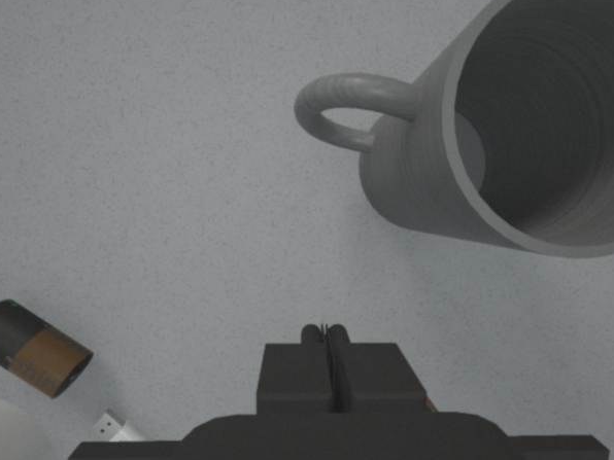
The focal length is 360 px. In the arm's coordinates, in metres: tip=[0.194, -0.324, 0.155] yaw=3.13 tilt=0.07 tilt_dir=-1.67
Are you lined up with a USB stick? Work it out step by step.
USB stick: pixel (117, 429)
Going straight down, the gripper lands at: (314, 303)
Offset right in the picture: about -0.105 m
Offset up in the picture: about -0.066 m
Picture right, in the arm's axes = (cos(yaw), sin(yaw)) = (cos(3.13), sin(3.13)) = (-1.000, 0.012)
Picture up, in the arm's axes = (-sin(yaw), cos(yaw)) = (-0.012, -1.000)
Move = offset right * picture right + offset up * picture up = -0.105 * (-1.000, 0.012) + (-0.066) * (-0.012, -1.000) = (0.106, 0.065) m
Goal = tip + move = (0.194, -0.324) + (0.106, 0.065) = (0.300, -0.259) m
Distance to move = sqrt(0.106^2 + 0.065^2) = 0.124 m
Lined up (within 0.02 m)? 0.124 >= 0.02, so no
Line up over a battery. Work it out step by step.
Battery: pixel (28, 347)
Going straight down, the gripper lands at: (314, 303)
Offset right in the picture: about -0.137 m
Offset up in the picture: about -0.015 m
Picture right, in the arm's axes = (cos(yaw), sin(yaw)) = (cos(3.13), sin(3.13)) = (-1.000, 0.012)
Picture up, in the arm's axes = (-sin(yaw), cos(yaw)) = (-0.012, -1.000)
Move = offset right * picture right + offset up * picture up = -0.137 * (-1.000, 0.012) + (-0.015) * (-0.012, -1.000) = (0.137, 0.013) m
Goal = tip + move = (0.194, -0.324) + (0.137, 0.013) = (0.331, -0.311) m
Distance to move = sqrt(0.137^2 + 0.013^2) = 0.138 m
Lined up before moving (within 0.02 m)? 0.138 >= 0.02, so no
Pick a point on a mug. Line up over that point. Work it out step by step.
Mug: pixel (529, 119)
Going straight down, the gripper lands at: (314, 303)
Offset right in the picture: about 0.089 m
Offset up in the picture: about 0.090 m
Picture right, in the arm's axes = (cos(yaw), sin(yaw)) = (cos(3.13), sin(3.13)) = (-1.000, 0.012)
Picture up, in the arm's axes = (-sin(yaw), cos(yaw)) = (-0.012, -1.000)
Move = offset right * picture right + offset up * picture up = 0.089 * (-1.000, 0.012) + 0.090 * (-0.012, -1.000) = (-0.090, -0.089) m
Goal = tip + move = (0.194, -0.324) + (-0.090, -0.089) = (0.104, -0.413) m
Distance to move = sqrt((-0.090)^2 + (-0.089)^2) = 0.127 m
Lined up before moving (within 0.02 m)? 0.127 >= 0.02, so no
